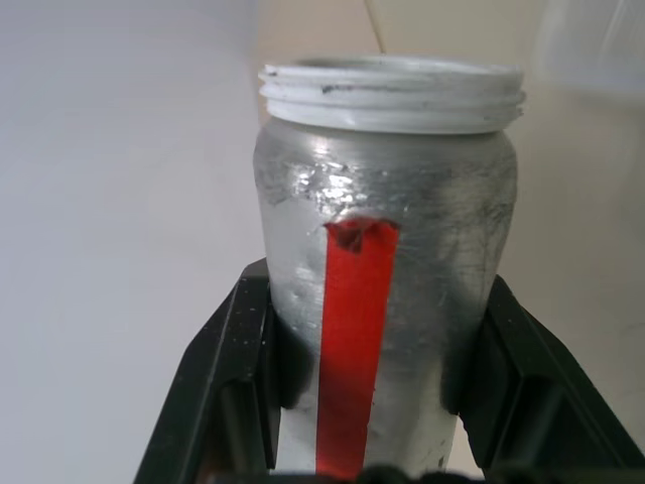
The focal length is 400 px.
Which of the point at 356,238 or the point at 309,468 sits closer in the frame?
the point at 356,238

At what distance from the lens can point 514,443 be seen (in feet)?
0.217

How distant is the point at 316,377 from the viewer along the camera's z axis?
69 millimetres

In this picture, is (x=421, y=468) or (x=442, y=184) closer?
(x=442, y=184)

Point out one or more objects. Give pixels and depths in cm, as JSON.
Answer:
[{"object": "jar", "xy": [388, 252], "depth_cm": 5.7}]

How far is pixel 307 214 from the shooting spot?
0.058 metres

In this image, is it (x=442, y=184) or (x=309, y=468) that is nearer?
(x=442, y=184)

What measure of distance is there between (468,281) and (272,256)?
3.2 centimetres

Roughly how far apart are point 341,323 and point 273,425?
0.082 feet

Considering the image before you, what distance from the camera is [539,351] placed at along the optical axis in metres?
0.065

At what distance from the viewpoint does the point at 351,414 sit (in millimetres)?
68

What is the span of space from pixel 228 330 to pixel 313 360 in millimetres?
15

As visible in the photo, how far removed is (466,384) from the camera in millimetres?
76

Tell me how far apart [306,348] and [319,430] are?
0.017 metres

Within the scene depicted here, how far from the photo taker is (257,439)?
6.6 cm

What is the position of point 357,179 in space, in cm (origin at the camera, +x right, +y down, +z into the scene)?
(0.4, -0.8, 5.5)

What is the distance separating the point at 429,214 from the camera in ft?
0.182

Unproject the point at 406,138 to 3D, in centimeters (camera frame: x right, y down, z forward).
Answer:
(1.1, -1.4, 5.5)
